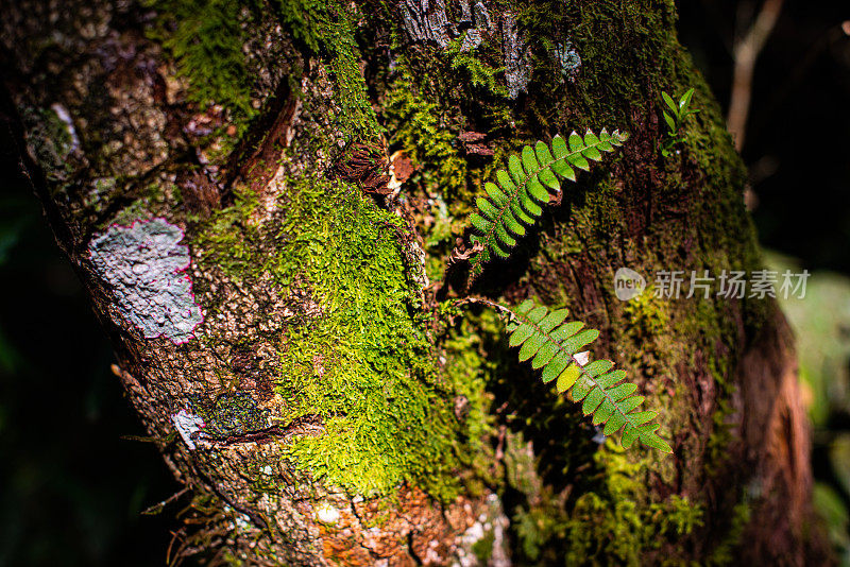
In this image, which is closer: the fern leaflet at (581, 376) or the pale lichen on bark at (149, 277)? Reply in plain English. Going with the pale lichen on bark.
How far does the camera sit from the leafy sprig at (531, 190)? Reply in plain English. I'd say 20.4 cm.
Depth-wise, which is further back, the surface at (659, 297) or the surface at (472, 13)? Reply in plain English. The surface at (659, 297) is the farther one.
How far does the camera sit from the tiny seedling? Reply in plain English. The camera is 22.8 cm from the tiny seedling.
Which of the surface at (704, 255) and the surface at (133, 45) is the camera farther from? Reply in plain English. The surface at (704, 255) lies farther out.
